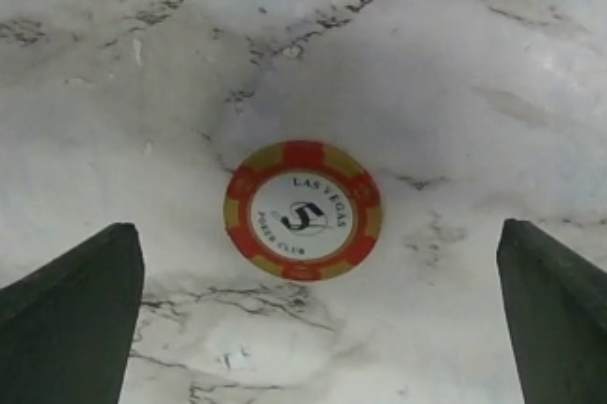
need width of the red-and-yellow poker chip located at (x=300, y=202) About 40 millimetres.
